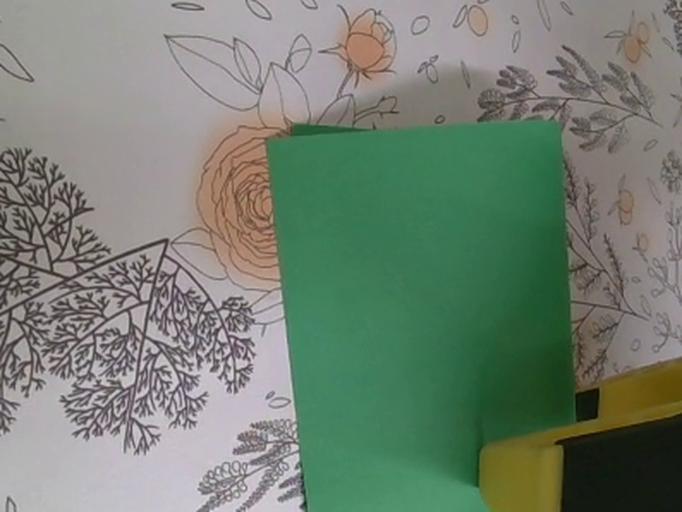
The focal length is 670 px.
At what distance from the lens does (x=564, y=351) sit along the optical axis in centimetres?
19.7

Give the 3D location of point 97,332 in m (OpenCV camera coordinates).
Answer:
(-0.052, 0.016, 0.142)

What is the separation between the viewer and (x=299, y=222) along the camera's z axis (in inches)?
6.72

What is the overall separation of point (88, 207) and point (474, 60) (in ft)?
0.43

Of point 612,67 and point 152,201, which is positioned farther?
point 612,67

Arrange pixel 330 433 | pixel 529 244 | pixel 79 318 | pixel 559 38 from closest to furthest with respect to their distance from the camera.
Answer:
pixel 79 318, pixel 330 433, pixel 529 244, pixel 559 38

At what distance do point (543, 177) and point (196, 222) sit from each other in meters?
0.10

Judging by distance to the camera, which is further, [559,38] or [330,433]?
[559,38]

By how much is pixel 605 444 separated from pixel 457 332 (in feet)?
0.17

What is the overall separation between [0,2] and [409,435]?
5.37 inches

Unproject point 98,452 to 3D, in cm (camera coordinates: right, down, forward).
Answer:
(-5.2, 4.2, 14.1)

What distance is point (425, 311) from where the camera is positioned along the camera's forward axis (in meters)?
0.18

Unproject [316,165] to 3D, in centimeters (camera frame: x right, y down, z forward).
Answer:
(-0.6, -2.2, 17.2)

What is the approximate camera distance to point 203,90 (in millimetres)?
160

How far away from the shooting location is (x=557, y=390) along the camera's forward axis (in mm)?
195

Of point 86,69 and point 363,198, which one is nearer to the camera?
point 86,69

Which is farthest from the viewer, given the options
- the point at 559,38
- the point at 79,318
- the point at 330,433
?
the point at 559,38

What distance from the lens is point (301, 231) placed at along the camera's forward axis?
17.1 cm

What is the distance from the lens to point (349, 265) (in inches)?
6.81

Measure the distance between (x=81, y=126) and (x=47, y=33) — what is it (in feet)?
0.06

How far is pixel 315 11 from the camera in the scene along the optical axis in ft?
0.59

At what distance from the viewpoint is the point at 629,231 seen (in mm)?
268

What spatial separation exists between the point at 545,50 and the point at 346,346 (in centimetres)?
13.4
